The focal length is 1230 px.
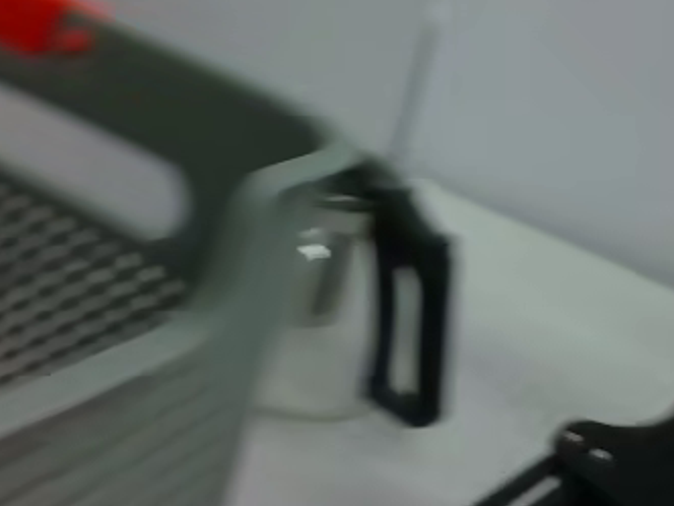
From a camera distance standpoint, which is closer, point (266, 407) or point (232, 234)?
point (232, 234)

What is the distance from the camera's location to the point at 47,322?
433 millimetres

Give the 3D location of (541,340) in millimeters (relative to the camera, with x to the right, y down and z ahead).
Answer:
(126, 54, 762)

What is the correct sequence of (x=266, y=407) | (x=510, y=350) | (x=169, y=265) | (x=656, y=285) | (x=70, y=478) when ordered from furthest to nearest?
(x=656, y=285), (x=510, y=350), (x=266, y=407), (x=169, y=265), (x=70, y=478)

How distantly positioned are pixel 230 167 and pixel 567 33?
1.923 feet

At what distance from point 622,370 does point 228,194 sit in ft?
1.42

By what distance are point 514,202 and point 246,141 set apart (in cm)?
62.2

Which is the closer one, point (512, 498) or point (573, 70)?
point (512, 498)

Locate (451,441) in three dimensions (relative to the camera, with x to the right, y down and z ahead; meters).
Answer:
(0.056, 0.093, 0.610)

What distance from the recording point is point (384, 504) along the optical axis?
543 mm

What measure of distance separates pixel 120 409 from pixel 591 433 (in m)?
0.20

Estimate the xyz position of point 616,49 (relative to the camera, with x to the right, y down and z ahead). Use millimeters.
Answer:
(205, -149, 902)

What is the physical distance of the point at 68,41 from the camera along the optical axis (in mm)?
407

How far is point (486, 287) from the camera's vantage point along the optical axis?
0.82 meters

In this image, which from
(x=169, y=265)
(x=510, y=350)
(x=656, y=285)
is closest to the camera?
(x=169, y=265)

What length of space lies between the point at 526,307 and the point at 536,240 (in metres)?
0.14

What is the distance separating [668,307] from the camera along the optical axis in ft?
2.89

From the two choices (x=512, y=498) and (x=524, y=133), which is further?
(x=524, y=133)

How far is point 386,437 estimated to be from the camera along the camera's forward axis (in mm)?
597

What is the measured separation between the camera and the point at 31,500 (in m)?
0.27

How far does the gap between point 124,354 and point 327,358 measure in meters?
0.36

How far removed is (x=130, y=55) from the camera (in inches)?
15.55

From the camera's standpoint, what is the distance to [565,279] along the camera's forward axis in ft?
2.87
